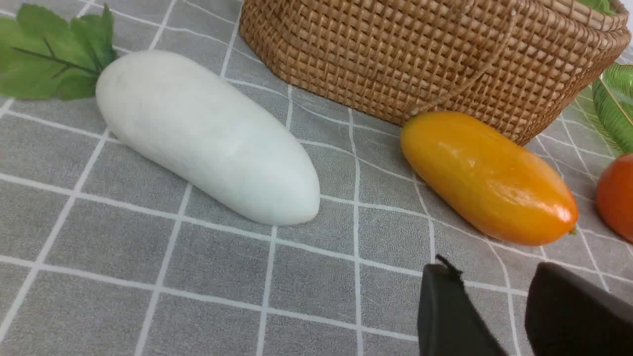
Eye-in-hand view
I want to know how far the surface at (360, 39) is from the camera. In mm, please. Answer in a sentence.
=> Its depth is about 295 mm.
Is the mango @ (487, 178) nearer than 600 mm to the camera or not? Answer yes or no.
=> Yes.
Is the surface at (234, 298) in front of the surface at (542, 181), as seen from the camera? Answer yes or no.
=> Yes.
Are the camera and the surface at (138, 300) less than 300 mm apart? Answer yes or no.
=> Yes.
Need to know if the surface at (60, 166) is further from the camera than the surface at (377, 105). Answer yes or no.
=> No.
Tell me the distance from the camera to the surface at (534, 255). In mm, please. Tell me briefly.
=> About 310 mm from the camera.
